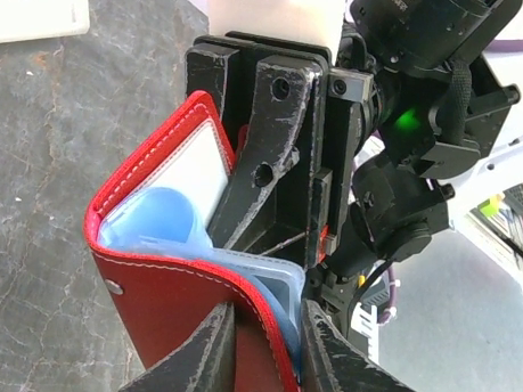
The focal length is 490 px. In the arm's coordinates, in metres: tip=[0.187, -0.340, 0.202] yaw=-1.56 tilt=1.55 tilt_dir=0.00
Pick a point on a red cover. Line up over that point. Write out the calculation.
Red cover: pixel (172, 288)
Where the gripper would land: (265, 311)
Error right in the picture: about -0.026 m
Error up in the picture: about 0.005 m
Picture right, in the arm's axes = (cos(yaw), sin(yaw)) = (cos(-1.56), sin(-1.56)) = (0.011, -1.000)
Picture up, in the arm's axes = (-sin(yaw), cos(yaw)) = (1.000, 0.011)
Move = error right * picture right + error up * picture up = -0.026 * (0.011, -1.000) + 0.005 * (1.000, 0.011) = (0.005, 0.026) m
Target = tip + move = (0.187, -0.340) + (0.005, 0.026) = (0.192, -0.314) m
Length of the move = sqrt(0.005^2 + 0.026^2) = 0.026 m
Lined up before the move (within 0.02 m)? 0.026 >= 0.02, so no
